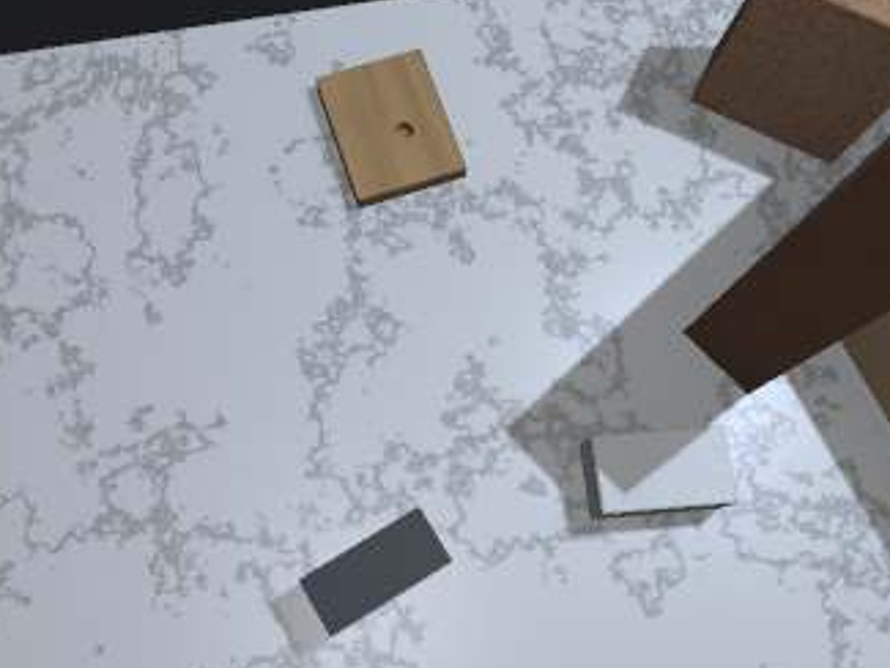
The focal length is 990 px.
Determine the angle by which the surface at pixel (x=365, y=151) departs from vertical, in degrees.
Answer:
90
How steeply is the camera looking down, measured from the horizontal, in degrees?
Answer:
73
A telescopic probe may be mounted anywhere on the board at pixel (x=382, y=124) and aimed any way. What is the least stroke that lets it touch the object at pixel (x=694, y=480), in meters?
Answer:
0.125
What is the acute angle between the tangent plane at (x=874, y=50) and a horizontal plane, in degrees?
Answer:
90
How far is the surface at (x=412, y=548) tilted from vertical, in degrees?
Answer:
90
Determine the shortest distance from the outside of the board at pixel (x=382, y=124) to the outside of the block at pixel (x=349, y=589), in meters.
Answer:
0.132
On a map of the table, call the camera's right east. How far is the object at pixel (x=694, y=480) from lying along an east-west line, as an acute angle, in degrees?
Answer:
6
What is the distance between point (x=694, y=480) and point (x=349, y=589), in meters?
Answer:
0.136
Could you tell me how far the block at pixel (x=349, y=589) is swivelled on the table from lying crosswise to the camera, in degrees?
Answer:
32
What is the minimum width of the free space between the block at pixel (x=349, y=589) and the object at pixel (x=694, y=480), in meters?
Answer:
0.059
